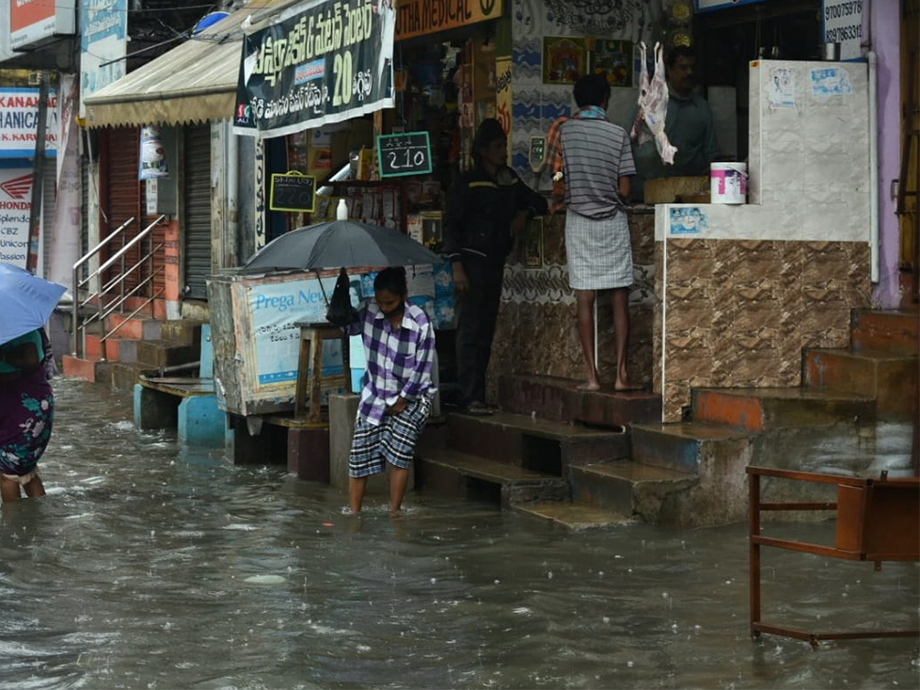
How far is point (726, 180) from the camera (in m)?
9.46
